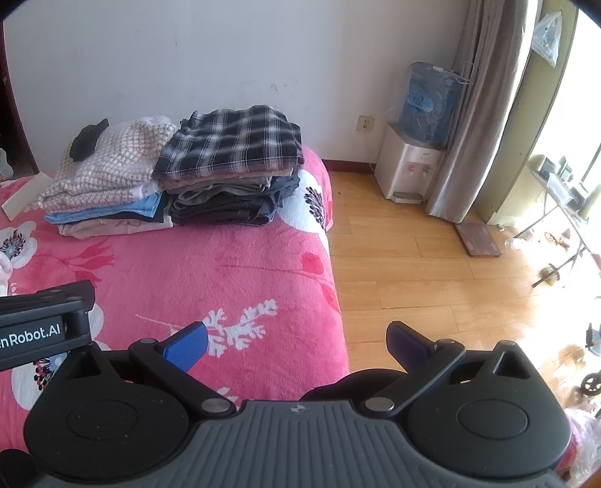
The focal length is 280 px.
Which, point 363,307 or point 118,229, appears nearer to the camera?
point 118,229

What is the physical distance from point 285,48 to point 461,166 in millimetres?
928

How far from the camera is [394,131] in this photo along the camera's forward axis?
1.168 meters

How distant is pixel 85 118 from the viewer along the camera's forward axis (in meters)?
1.040

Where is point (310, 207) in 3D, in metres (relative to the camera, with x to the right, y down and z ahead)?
(0.020, -0.105, 0.569)

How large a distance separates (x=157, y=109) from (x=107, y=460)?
1.491 metres

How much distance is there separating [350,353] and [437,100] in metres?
1.046

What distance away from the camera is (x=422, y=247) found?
1.179 metres

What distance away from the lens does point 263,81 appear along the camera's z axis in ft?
3.523

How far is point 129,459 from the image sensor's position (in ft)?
0.121

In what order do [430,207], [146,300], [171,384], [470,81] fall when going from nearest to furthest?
[171,384], [146,300], [470,81], [430,207]

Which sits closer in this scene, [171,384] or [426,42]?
[171,384]

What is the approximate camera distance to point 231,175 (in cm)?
42.2

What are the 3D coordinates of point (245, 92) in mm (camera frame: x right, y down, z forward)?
(-258, -766, 1114)

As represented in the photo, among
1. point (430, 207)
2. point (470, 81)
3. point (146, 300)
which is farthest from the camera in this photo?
point (430, 207)

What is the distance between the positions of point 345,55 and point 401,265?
95.0 centimetres

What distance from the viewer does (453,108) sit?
0.945 meters

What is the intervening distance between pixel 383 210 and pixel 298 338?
3.498 feet

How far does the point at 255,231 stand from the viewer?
50.4 centimetres

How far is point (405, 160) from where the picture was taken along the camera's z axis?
1.167m

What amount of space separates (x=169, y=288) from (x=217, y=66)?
1084 millimetres

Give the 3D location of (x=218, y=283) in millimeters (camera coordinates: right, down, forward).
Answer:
(-131, 39, 430)

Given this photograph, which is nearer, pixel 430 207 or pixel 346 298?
pixel 346 298
